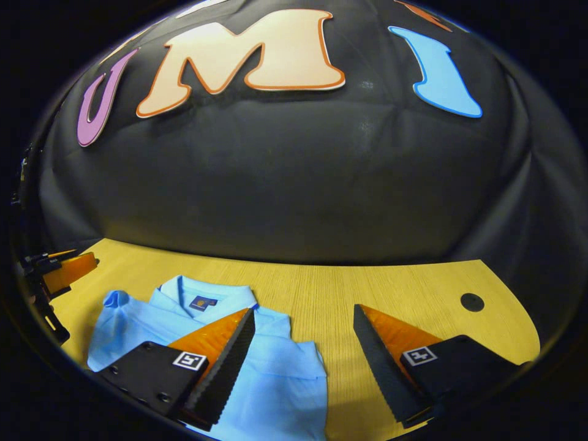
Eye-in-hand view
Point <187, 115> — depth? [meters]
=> ~0.249 m
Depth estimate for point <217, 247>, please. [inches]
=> ~14.8 in
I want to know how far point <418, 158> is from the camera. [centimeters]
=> ~26.2 cm
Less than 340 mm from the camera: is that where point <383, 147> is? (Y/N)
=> Y
